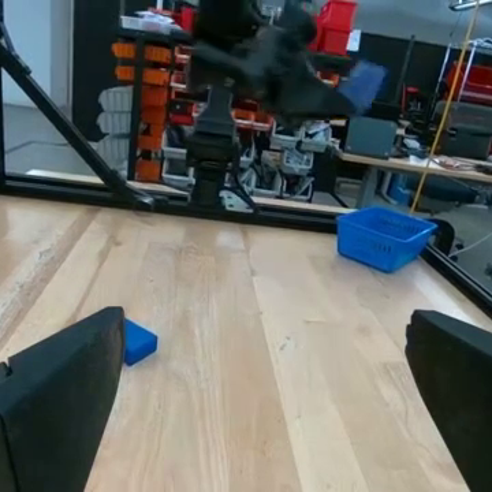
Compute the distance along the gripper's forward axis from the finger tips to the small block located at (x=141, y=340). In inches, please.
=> 9.3 in.
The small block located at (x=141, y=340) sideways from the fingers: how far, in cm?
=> Left by 8.0 cm.
